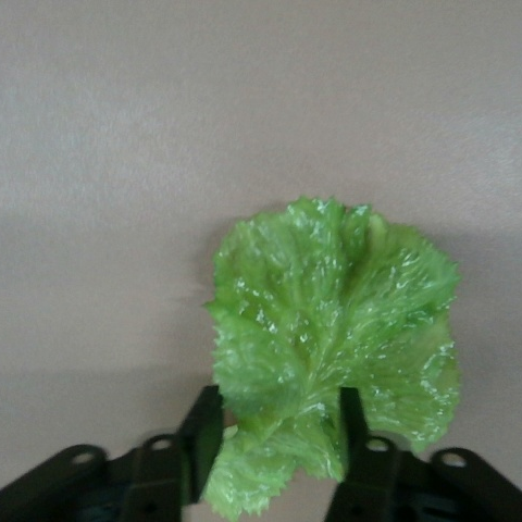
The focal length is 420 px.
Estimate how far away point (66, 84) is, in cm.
16.6
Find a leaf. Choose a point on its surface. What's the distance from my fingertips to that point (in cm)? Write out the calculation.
Where the fingertips would meet: at (279, 425), depth ≈ 16.4 cm
Leaf: at (330, 348), depth ≈ 18.3 cm
Forward = object depth - fingertip depth = 18.3 - 16.4 = 1.9 cm
Right of the fingertips ≈ 2.1 cm
Down from the fingertips ≈ -2.6 cm
Total distance = sqrt(forward^2 + right^2 + down^2) = sqrt(1.9^2 + 2.1^2 + (-2.6)^2) = 3.8 cm
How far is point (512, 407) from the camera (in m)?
0.210
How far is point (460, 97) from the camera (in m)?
0.184
